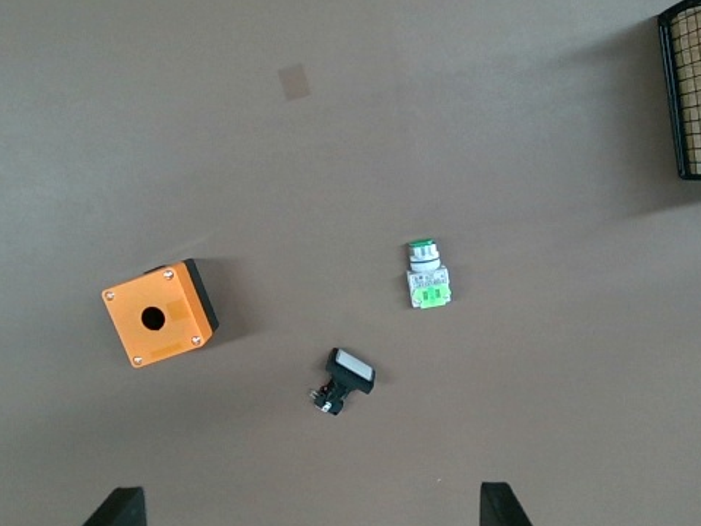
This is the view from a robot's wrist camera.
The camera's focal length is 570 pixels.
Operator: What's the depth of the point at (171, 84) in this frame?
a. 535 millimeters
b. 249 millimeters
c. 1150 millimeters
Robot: a.
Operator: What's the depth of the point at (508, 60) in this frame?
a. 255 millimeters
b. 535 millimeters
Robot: b.
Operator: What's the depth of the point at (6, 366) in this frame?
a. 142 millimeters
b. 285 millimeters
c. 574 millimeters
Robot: c.
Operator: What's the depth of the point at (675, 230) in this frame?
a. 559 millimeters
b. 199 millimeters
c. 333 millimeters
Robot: a.
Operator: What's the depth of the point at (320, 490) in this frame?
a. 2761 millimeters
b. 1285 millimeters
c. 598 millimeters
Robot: c.
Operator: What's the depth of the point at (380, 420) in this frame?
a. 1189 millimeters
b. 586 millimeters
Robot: b.
